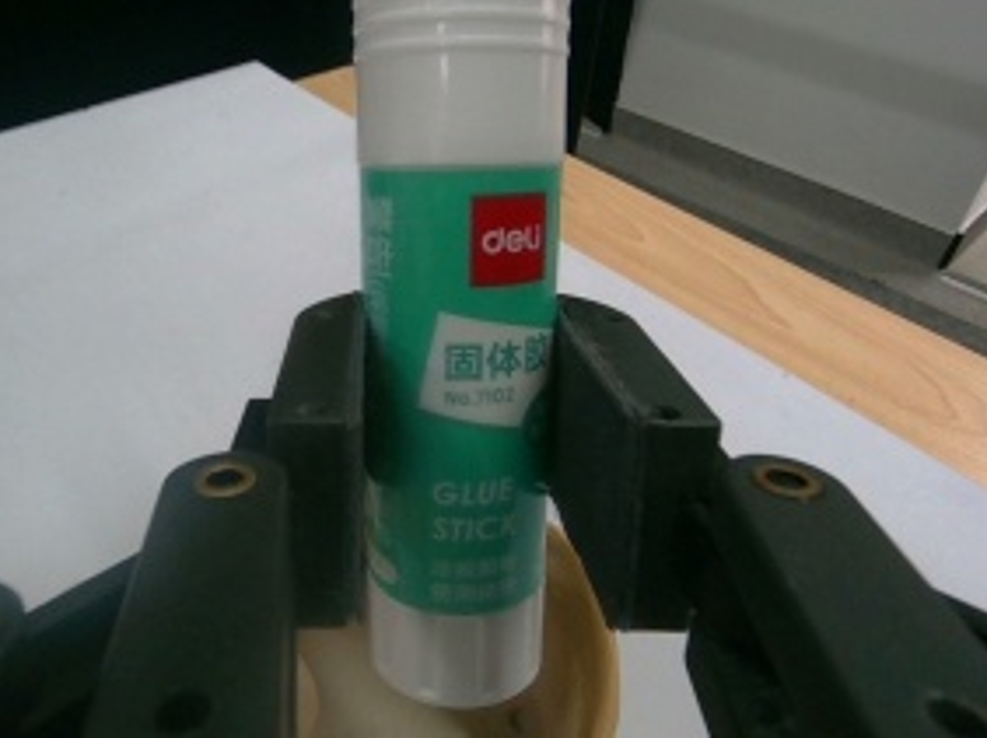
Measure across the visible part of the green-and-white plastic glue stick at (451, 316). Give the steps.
True span ≈ 2.4 cm
Opposite edges: (365, 316), (554, 316)
Span in pixels = 554 - 365 = 189 px
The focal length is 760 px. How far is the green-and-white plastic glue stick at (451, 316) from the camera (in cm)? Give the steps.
Depth = focal length × true span / span in pixels = 760 × 2.4 / 189 = 9.7 cm
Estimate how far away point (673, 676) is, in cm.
19.5
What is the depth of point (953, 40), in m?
1.231
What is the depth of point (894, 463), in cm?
24.8
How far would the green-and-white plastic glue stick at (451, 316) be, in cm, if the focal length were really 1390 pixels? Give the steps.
Depth = focal length × true span / span in pixels = 1390 × 2.4 / 189 = 17.7 cm
